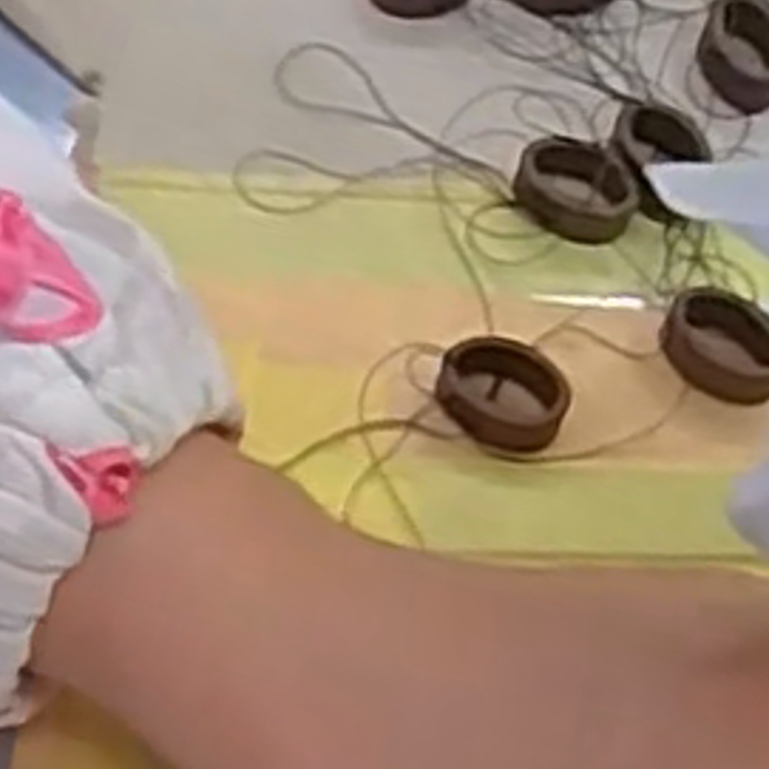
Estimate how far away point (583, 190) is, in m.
0.294
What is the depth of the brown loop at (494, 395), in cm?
27.7
